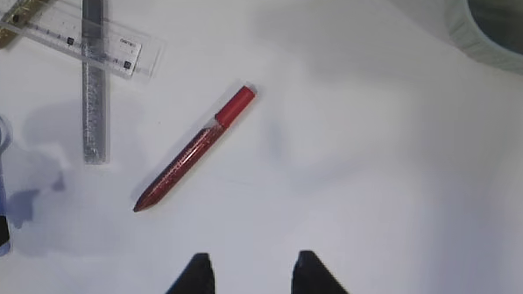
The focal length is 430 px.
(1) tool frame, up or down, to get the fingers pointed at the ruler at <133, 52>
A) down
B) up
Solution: B
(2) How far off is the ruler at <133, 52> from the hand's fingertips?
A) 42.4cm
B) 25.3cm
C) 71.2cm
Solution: B
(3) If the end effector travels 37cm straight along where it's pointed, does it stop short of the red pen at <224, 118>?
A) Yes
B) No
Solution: B
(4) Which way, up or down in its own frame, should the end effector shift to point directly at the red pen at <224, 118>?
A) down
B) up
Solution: A
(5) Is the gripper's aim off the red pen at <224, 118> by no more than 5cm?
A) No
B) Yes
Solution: B
